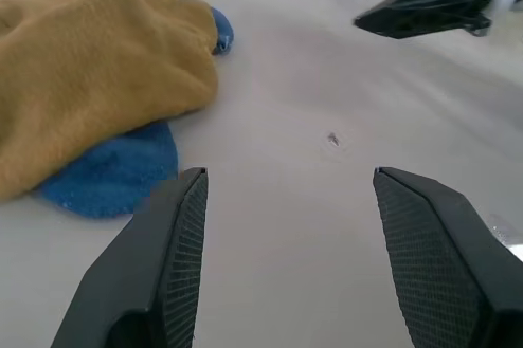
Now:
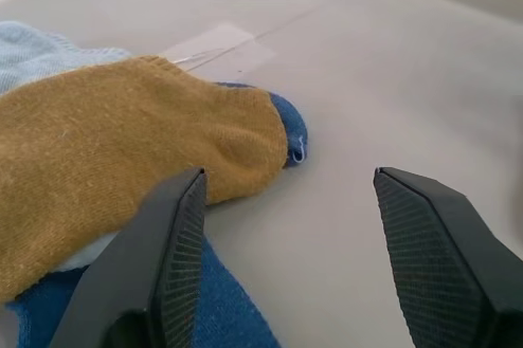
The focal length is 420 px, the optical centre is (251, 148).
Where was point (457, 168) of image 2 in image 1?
[326, 67]
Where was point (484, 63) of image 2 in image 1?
hidden
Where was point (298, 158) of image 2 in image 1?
[223, 47]
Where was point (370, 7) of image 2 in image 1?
out of view
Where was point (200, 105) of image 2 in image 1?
[163, 1]
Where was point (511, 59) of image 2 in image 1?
hidden
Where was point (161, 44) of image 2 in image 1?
out of view
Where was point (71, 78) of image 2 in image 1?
out of view
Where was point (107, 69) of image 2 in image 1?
out of view
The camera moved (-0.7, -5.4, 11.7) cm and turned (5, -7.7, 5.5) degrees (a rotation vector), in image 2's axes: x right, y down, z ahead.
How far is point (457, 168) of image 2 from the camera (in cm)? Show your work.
In image 1: (326, 67)
Lens distortion: small
Corrected for the turn = (326, 67) rotated by (-5, 7.7, -5.5) degrees = (378, 93)
Disparity in x = 378 - 457 = -79 px
Pixels from centre = 378 - 251 = 127 px
Depth = (focal length * move right - pixels from centre * move ahead) / disparity = (420 * (-0.7) - 127 * 11.7) / (-79) = (-294 - 1485.9) / (-79) = -1779.9 / (-79) = 22.5 cm
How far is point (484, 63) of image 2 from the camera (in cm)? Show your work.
In image 1: hidden, so can't triangulate
Depth ~ 30.0 cm
